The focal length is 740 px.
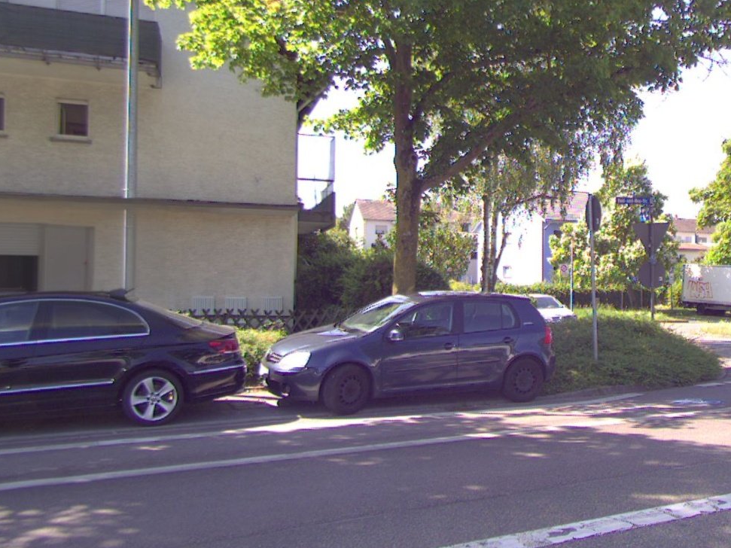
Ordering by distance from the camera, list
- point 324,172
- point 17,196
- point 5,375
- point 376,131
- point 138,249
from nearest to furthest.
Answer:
point 5,375
point 376,131
point 17,196
point 138,249
point 324,172

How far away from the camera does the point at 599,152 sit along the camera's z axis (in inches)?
846

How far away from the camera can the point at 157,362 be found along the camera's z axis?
30.3ft

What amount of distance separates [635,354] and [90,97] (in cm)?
1336

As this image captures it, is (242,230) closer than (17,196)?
No

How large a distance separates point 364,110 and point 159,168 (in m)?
6.32

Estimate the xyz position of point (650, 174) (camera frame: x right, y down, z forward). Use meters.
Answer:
(17.60, -5.99, 43.72)

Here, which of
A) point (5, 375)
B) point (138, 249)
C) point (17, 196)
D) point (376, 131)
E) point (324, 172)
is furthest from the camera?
point (324, 172)

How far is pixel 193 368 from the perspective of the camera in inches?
356

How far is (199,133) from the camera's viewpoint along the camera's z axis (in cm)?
1864

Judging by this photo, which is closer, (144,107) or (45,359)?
(45,359)

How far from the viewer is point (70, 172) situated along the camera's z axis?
59.5 feet

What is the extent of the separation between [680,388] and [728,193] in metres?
18.4

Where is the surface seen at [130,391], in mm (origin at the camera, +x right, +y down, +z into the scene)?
(-2529, 1253, 8876)

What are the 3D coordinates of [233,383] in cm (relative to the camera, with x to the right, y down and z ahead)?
(-155, 128, 947)

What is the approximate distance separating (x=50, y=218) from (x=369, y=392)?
1085 centimetres

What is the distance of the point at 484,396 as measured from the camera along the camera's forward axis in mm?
10258

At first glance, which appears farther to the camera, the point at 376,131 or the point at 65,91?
the point at 65,91

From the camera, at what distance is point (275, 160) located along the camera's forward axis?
19.0 m

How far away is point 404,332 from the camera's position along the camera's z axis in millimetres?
9789

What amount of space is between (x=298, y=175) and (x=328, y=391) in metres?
11.6

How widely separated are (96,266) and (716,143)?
70.7 feet

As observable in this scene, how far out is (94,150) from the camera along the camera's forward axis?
1827cm
